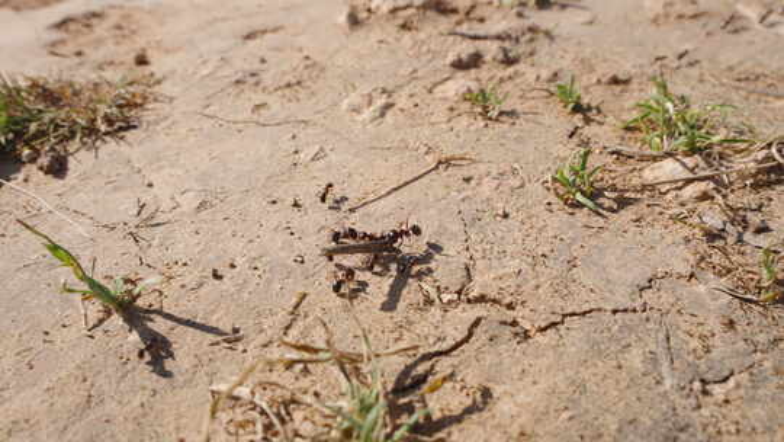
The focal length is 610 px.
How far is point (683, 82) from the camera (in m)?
0.083
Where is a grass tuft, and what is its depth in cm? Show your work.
Location: (93, 285)
Edges: (16, 220), (132, 303)
Span in the image = sqrt((132 - 16)^2 + (303 - 220)^2) = 143 px
True span ≈ 1.3 cm
Depth = focal length * true span / span in the image = 610 * 1.3 / 143 = 5.5 cm
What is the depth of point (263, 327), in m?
0.054
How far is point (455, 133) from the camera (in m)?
0.075
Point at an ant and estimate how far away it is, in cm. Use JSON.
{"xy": [376, 237], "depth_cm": 6.0}
